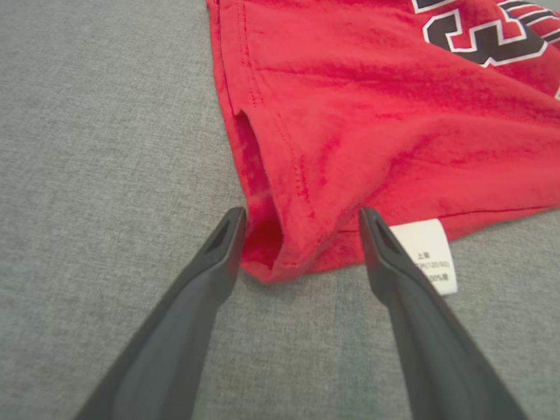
- Quick one: depth of the care label at 433,250? Roughly is fine. Tell me briefly.
- 11 centimeters from the camera.
- Quick one: depth of the surface at 295,387? Roughly is fine. Tell me briefly.
- It's about 10 centimeters away.
- From where this photo was taken, how far away is the surface at 42,228? Roughly is fine. Tell me briefly.
- I'd say 11 centimeters.
- The surface at 277,235 or the surface at 251,401: which one is farther away from the camera? Tell me briefly.
- I'd go with the surface at 277,235.
- the depth at the surface at 478,70? Roughly is fine. Tell me briefly.
- About 16 centimeters from the camera.
